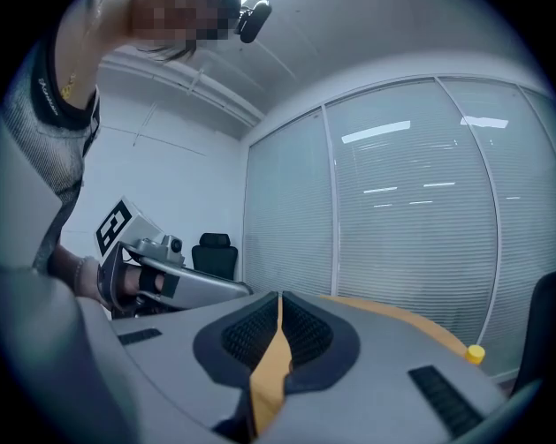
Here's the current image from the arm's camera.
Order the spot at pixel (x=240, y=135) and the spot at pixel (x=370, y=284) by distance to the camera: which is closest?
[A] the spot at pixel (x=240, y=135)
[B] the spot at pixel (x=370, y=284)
[B] the spot at pixel (x=370, y=284)

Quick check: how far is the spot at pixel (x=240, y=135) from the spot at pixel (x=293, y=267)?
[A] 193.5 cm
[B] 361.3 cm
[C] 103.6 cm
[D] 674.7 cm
[A] 193.5 cm

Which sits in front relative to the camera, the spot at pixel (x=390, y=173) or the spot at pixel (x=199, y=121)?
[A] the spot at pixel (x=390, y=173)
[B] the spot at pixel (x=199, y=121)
[A] the spot at pixel (x=390, y=173)

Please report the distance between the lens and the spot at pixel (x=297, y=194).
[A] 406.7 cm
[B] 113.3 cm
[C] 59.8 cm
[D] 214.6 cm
[B] 113.3 cm

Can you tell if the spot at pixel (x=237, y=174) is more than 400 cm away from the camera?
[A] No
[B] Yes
[A] No

